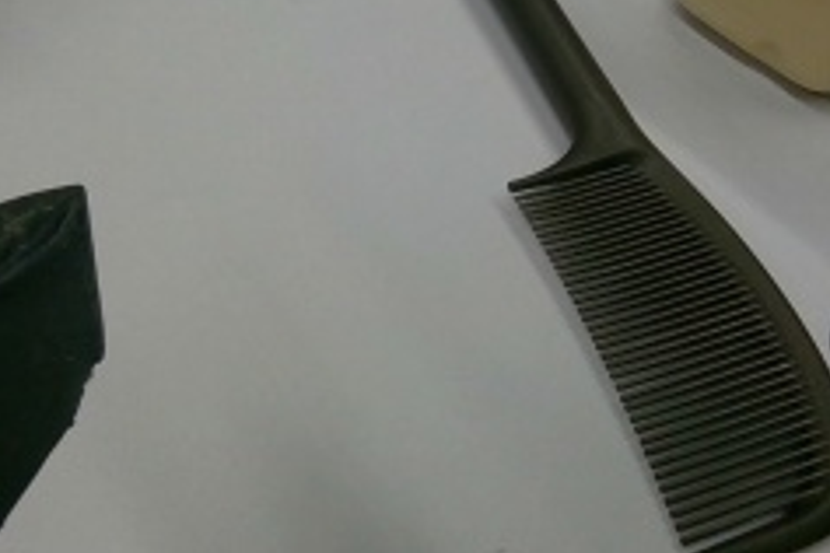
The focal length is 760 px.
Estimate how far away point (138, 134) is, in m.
0.239
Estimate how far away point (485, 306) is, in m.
0.197
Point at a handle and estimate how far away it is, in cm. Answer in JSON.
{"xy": [597, 117], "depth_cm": 22.4}
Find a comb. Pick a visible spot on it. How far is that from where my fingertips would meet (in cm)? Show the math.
Where the fingertips would meet: at (461, 211), depth ≈ 11.2 cm
Comb: at (730, 400), depth ≈ 17.4 cm
Ahead = object depth - fingertip depth = 17.4 - 11.2 = 6.2 cm
Right of the fingertips ≈ 6.6 cm
Down from the fingertips ≈ 4.7 cm
Straight-line distance = √(ahead² + right² + down²) = √(6.2² + 6.6² + 4.7²) = 10.2 cm
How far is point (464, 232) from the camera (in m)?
0.214
